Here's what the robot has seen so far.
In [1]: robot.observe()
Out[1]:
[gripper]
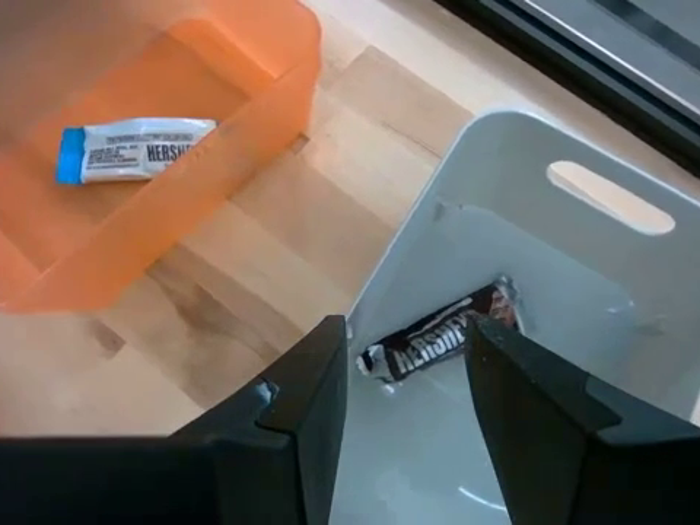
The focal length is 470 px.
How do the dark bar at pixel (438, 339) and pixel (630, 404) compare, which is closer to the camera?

Pixel (630, 404).

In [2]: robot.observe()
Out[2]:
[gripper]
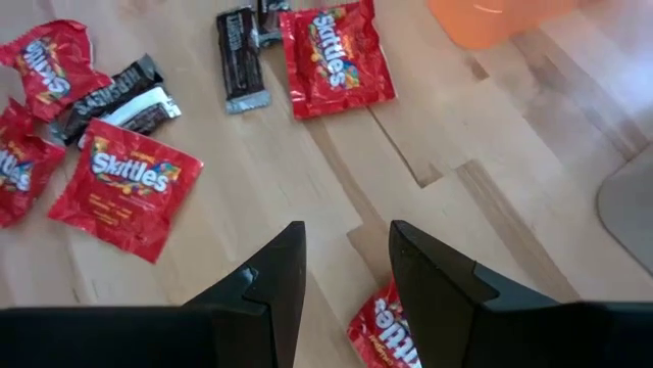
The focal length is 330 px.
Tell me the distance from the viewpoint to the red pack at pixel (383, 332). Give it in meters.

Roughly 0.184 m.

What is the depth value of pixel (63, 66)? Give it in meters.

Roughly 0.236 m.

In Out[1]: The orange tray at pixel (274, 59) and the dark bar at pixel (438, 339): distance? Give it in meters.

Roughly 0.181 m.

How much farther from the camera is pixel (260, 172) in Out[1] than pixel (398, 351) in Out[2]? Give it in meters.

0.084 m.

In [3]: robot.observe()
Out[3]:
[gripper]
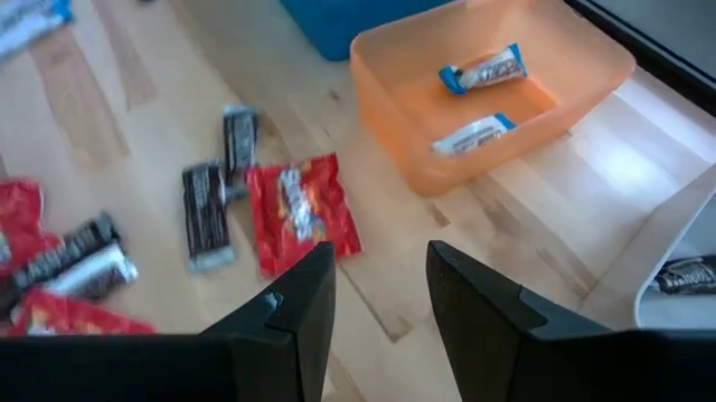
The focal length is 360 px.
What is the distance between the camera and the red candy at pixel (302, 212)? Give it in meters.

Roughly 0.258 m.

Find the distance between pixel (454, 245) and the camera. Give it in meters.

Roughly 0.262 m.

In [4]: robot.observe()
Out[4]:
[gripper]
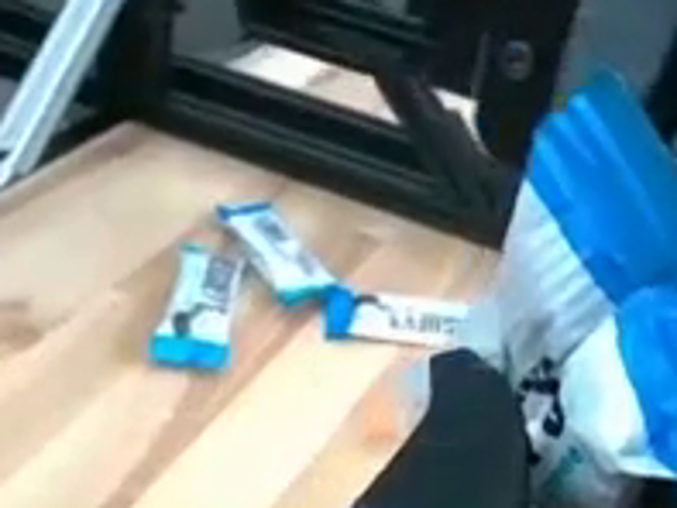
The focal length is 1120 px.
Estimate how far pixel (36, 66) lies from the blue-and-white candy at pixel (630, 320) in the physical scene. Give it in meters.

Roughly 0.596 m.

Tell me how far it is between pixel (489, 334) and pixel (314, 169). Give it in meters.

Roughly 0.560 m.

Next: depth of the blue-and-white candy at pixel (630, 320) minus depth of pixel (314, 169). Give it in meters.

Roughly -0.579 m.

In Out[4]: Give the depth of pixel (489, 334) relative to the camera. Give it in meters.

Roughly 0.103 m.

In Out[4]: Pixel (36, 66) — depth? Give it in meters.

Roughly 0.636 m.

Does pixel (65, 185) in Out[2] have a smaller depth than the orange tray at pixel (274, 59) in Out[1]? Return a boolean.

True

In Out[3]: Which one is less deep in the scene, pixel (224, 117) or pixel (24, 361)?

Pixel (24, 361).

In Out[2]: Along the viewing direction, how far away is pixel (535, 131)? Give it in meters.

Roughly 0.220 m.

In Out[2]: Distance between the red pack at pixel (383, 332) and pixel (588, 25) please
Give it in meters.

Roughly 0.258 m.

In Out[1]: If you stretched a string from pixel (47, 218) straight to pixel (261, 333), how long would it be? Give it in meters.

Roughly 0.131 m.

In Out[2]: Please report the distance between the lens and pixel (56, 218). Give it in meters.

Roughly 0.219 m.

